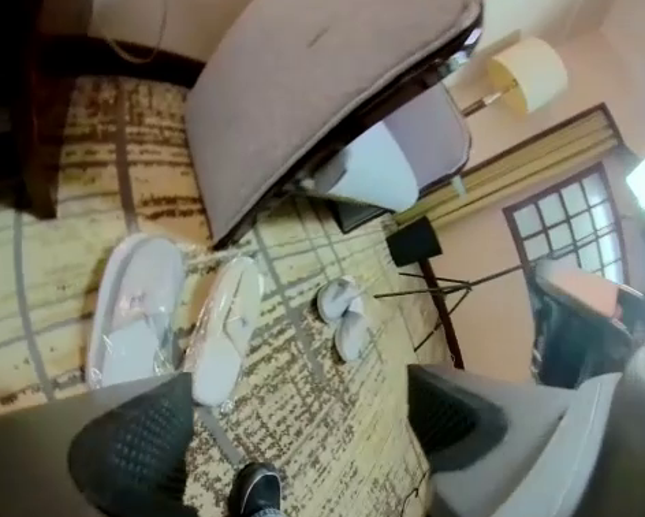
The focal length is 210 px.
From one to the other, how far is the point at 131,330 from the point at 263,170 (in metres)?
0.322

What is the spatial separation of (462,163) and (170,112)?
96.6 cm

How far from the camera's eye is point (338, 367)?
60.8 cm

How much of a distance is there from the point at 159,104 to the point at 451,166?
38.34 inches

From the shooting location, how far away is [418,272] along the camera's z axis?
1878mm

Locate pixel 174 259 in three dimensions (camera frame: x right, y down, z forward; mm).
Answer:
(-258, -1, 310)

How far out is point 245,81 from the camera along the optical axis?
30.4 centimetres

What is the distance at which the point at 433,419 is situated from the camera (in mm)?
77

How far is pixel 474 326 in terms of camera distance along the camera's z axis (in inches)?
71.58

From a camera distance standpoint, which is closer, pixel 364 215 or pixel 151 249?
pixel 151 249

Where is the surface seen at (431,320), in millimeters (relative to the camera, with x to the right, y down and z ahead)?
(939, 523, 1651)

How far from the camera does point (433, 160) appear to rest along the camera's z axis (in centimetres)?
68.7

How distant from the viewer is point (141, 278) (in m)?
0.251

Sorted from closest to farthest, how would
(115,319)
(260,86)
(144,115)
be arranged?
(115,319)
(260,86)
(144,115)

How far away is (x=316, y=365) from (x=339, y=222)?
634 millimetres

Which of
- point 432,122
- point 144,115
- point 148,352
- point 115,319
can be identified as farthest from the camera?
point 432,122

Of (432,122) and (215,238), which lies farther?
(432,122)

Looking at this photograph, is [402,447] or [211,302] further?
[402,447]

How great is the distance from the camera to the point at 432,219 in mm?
1682

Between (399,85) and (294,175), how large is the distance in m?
0.182

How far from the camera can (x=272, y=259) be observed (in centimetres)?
57.2

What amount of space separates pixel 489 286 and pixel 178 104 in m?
2.487

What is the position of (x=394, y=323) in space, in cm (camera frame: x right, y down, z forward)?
(38.3, 34.0, 104.8)
